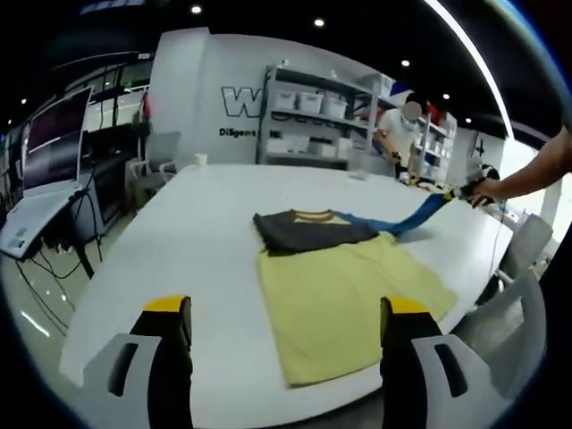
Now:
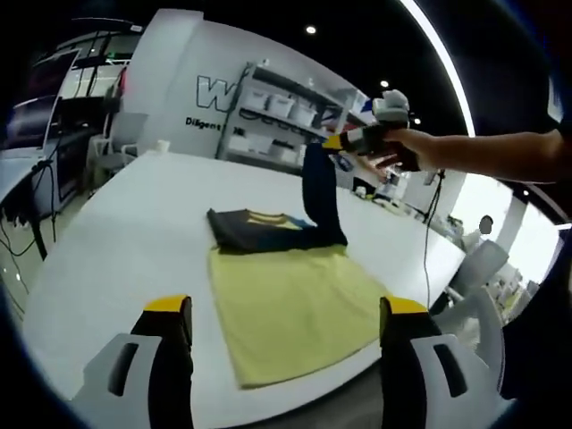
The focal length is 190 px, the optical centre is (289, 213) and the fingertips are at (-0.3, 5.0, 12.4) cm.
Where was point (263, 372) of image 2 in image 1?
[312, 370]
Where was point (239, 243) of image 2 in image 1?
[287, 244]
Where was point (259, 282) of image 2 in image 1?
[309, 281]
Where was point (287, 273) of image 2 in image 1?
[337, 269]
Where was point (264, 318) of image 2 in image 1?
[315, 316]
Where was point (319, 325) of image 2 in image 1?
[370, 319]
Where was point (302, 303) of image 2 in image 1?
[353, 298]
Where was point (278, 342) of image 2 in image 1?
[328, 339]
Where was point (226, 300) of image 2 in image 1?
[276, 302]
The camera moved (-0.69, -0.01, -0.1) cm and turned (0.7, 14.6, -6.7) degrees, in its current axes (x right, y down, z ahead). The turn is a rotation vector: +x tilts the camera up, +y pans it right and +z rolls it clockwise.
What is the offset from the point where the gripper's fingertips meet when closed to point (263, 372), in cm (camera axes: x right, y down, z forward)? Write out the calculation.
Same point in image 1: (312, 370)
Lens distortion: too large to triangulate
Estimated depth ≈ 15.4 cm
Right of the camera ≈ -2.9 cm
Down from the camera ≈ 17.6 cm
From the fingertips = (right, down, depth) − fingertips = (-2.9, 17.6, 15.4) − (-0.3, 5.0, 12.4) = (-2.6, 12.6, 3.0) cm
Between the fingers? no
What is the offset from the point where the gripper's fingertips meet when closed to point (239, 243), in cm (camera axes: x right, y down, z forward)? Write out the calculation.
Same point in image 1: (287, 244)
Lens distortion: small
With the camera's turn undone = (287, 244) rotated by (-0.7, -14.6, 6.7) degrees = (233, 244)
Parallax in x = 233 − 239 = -6 px, too small to triangulate
Estimated depth ≈ 35.8 cm
Right of the camera ≈ -9.9 cm
Down from the camera ≈ 5.8 cm
From the fingertips = (right, down, depth) − fingertips = (-9.9, 5.8, 35.8) − (-0.3, 5.0, 12.4) = (-9.6, 0.8, 23.4) cm
Between the fingers? no
